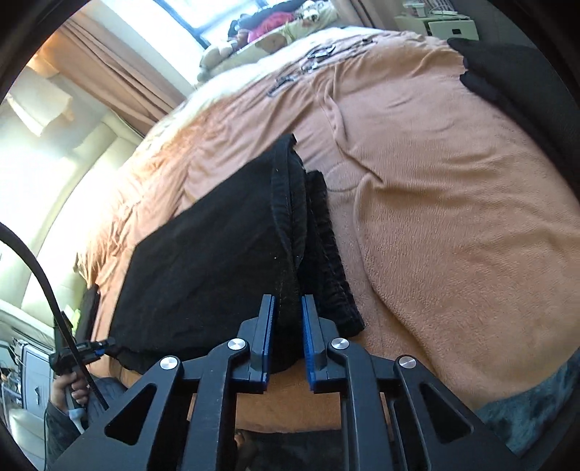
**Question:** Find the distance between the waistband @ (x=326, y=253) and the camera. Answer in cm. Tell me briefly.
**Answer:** It's about 19.0 cm away.

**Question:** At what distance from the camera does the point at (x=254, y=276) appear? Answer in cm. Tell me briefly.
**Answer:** About 19.9 cm.

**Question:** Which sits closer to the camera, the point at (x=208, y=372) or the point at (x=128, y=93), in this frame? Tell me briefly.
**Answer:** Looks like the point at (x=208, y=372).

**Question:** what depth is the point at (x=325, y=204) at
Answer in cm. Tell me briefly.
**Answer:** About 22.9 cm from the camera.

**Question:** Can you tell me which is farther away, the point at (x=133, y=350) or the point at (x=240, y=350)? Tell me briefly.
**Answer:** The farther one is the point at (x=133, y=350).

